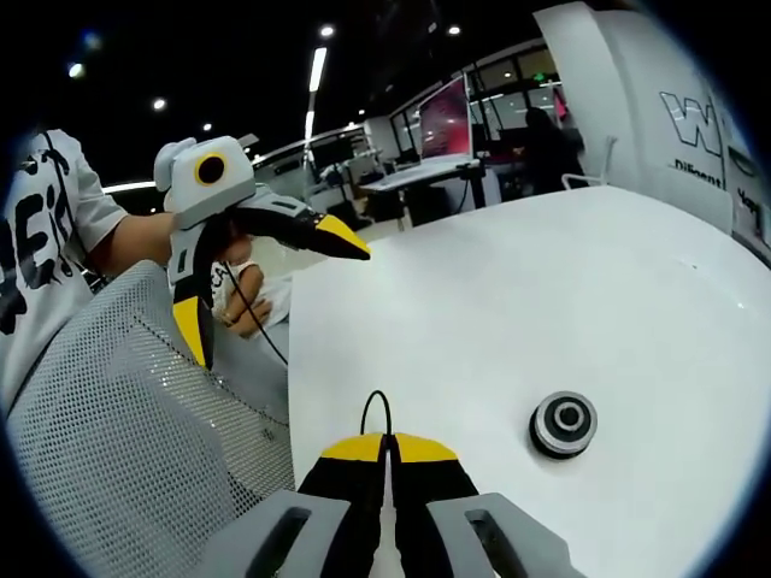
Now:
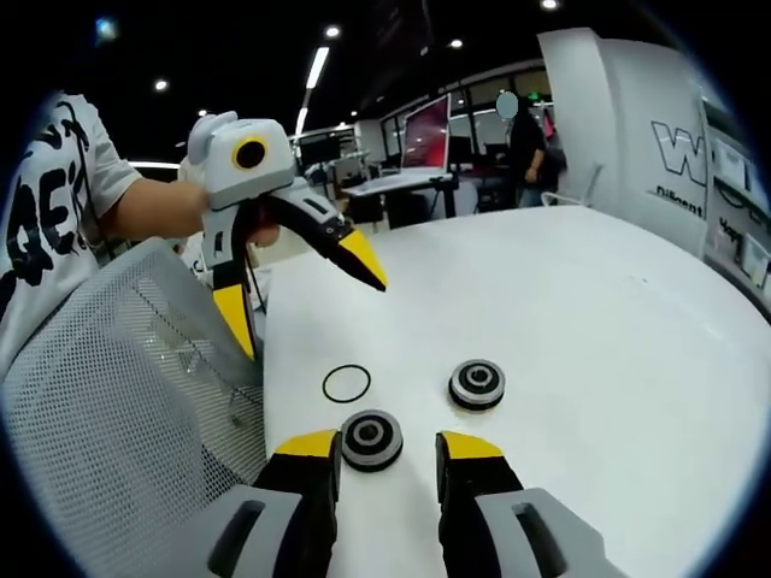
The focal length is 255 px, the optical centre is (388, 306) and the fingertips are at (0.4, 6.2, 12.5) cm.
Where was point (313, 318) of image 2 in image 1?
[337, 326]
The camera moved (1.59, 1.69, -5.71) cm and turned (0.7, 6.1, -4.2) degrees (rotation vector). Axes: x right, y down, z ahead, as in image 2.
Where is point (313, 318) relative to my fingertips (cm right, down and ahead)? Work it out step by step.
In image 1: (337, 326)
Lens distortion: small
With the camera's turn undone = (337, 326) rotated by (-0.7, -6.1, 4.2) degrees = (306, 325)
Disparity in x = 306 - 313 = -7 px, too small to triangulate
Estimated depth: about 31.2 cm
Right of the camera: about -9.4 cm
Down from the camera: about 1.6 cm
From the fingertips = (right, down, depth) - fingertips = (-9.4, 1.6, 31.2) - (0.4, 6.2, 12.5) = (-9.8, -4.6, 18.7) cm
Between the fingers? no
